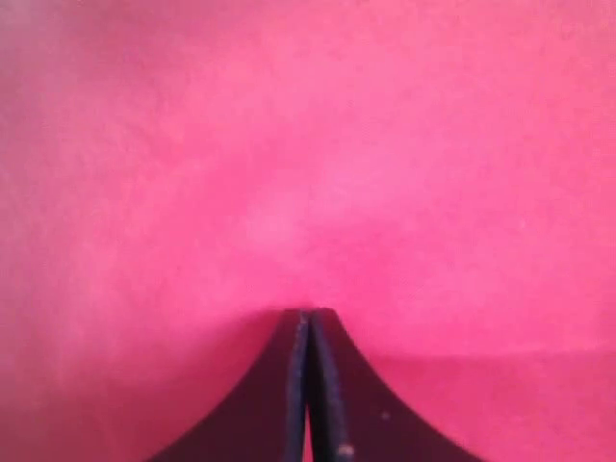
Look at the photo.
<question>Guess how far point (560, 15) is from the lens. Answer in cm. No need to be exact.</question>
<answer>11</answer>
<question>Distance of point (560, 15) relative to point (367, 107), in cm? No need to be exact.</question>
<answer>5</answer>
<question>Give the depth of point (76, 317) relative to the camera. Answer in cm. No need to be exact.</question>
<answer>12</answer>
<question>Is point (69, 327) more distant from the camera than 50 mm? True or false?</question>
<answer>true</answer>
